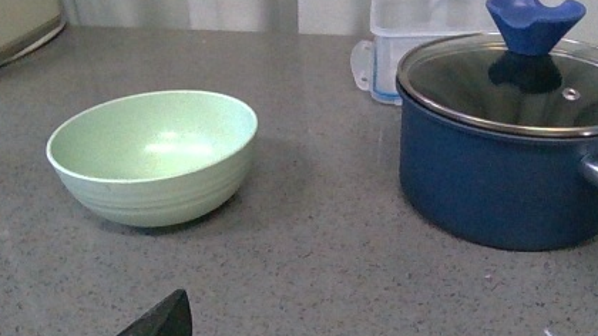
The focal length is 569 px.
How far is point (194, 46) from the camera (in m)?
0.711
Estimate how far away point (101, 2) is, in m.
0.757
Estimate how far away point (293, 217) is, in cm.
39.1
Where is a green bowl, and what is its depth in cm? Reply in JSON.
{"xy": [156, 156], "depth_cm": 43.4}
